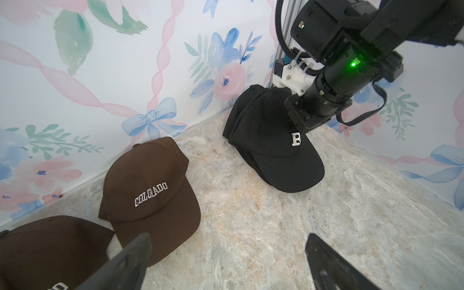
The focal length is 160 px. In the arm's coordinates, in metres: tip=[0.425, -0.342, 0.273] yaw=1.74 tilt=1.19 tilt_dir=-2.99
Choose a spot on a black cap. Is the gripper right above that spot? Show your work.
Black cap: at (279, 151)
Going straight down, the gripper lands at: (223, 279)
Gap right in the image ≈ 0.135 m
Gap up in the image ≈ 0.233 m
Image right, in the arm's axes = (cos(yaw), sin(yaw)) = (cos(1.74), sin(1.74)) = (-0.168, 0.986)
Image up, in the arm's axes = (-sin(yaw), cos(yaw)) = (-0.986, -0.168)
Move = gap right × image right + gap up × image up = 0.135 × (-0.168, 0.986) + 0.233 × (-0.986, -0.168) = (-0.252, 0.094) m
New position = tip + move = (0.425, -0.342) + (-0.252, 0.094) = (0.173, -0.248) m
Length of the move = √((-0.252)² + 0.094²) = 0.269 m
Lined up (within 0.02 m)? 0.269 ≥ 0.02, so no
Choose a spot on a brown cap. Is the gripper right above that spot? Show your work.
Brown cap: at (148, 200)
Going straight down, the gripper lands at: (223, 279)
Gap right in the image ≈ -0.147 m
Gap up in the image ≈ 0.111 m
Image right, in the arm's axes = (cos(yaw), sin(yaw)) = (cos(1.74), sin(1.74)) = (-0.168, 0.986)
Image up, in the arm's axes = (-sin(yaw), cos(yaw)) = (-0.986, -0.168)
Move = gap right × image right + gap up × image up = -0.147 × (-0.168, 0.986) + 0.111 × (-0.986, -0.168) = (-0.085, -0.164) m
New position = tip + move = (0.425, -0.342) + (-0.085, -0.164) = (0.340, -0.506) m
Length of the move = √((-0.085)² + (-0.164)²) = 0.185 m
Lined up (within 0.02 m)? 0.185 ≥ 0.02, so no
